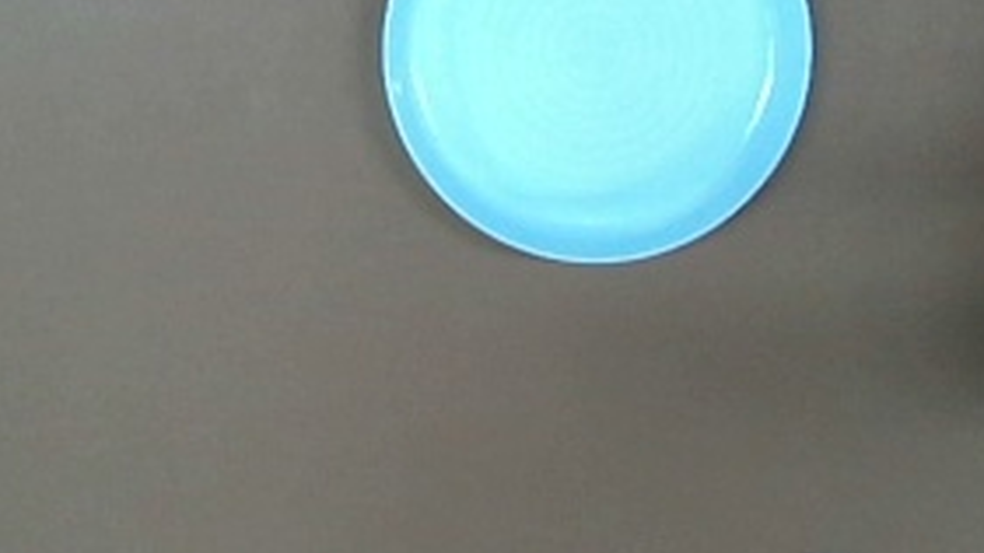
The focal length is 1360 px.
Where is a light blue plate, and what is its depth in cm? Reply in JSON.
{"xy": [597, 26], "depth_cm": 60.4}
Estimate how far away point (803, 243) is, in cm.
61.6
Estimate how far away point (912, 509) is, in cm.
62.5
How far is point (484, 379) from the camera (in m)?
0.620
